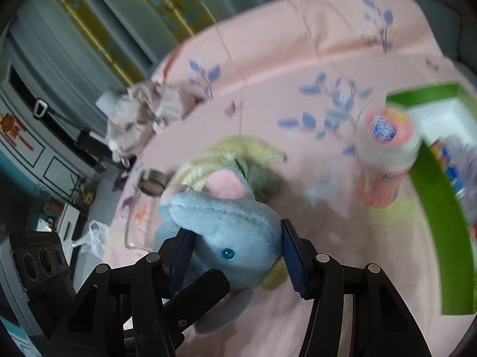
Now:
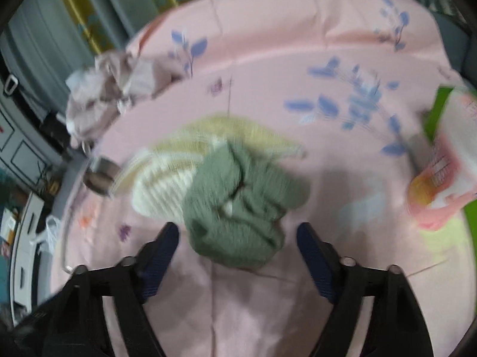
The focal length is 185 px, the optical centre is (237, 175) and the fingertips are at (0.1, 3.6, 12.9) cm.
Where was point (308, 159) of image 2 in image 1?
[288, 163]
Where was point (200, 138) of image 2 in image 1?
[220, 154]
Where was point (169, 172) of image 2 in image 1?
[203, 177]
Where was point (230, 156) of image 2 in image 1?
[236, 165]
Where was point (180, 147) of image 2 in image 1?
[208, 161]
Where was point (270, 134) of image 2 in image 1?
[264, 147]
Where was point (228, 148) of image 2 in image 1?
[235, 161]
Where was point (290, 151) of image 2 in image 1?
[276, 158]
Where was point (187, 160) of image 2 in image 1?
[213, 169]
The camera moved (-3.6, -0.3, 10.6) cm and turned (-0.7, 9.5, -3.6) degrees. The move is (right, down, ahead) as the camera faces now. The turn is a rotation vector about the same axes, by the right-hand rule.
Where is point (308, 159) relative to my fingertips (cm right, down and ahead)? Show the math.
Same point in image 1: (288, 163)
Lens distortion: small
Corrected for the turn = (288, 163) rotated by (0.7, -9.5, 3.6) degrees = (257, 163)
Parallax in x = 257 - 308 = -51 px
Pixels from centre = 257 - 237 = 20 px
Depth = (focal length · move right - pixels from centre · move ahead) / parallax = (185 · (-3.6) - 20 · 10.6) / (-51) = (-666 - 212) / (-51) = -878 / (-51) = 17.2 cm
Right of the camera ≈ 7.1 cm
Down from the camera ≈ -1.6 cm
From the fingertips = (right, down, depth) - fingertips = (7.1, -1.6, 17.2) - (0.1, 3.6, 12.9) = (7.0, -5.2, 4.3) cm
Between the fingers? no
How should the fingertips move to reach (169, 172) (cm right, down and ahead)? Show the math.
Same point in image 1: (203, 177)
Lens distortion: small
Corrected for the turn = (203, 177) rotated by (0.7, -9.5, 3.6) degrees = (170, 172)
Parallax in x = 170 - 169 = 1 px, too small to triangulate
Depth by eye ≈ 15.0 cm
Right of the camera ≈ -5.8 cm
Down from the camera ≈ -0.3 cm
From the fingertips = (right, down, depth) - fingertips = (-5.8, -0.3, 15.0) - (0.1, 3.6, 12.9) = (-5.9, -3.9, 2.1) cm
Between the fingers? no
